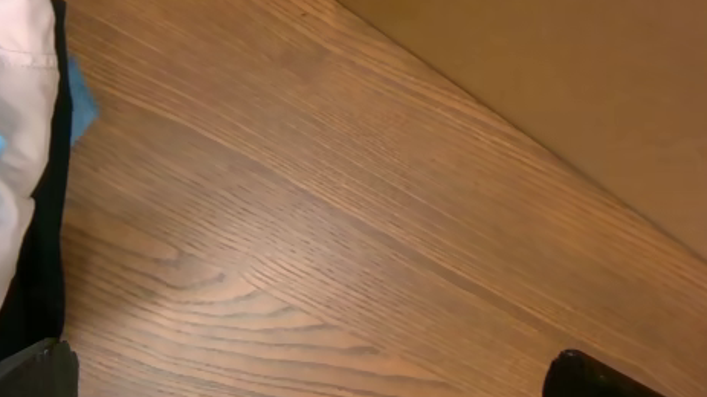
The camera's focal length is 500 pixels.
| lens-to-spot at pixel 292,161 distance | 0.406 m |
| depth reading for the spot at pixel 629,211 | 0.571 m |
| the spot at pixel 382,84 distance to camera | 0.450 m |
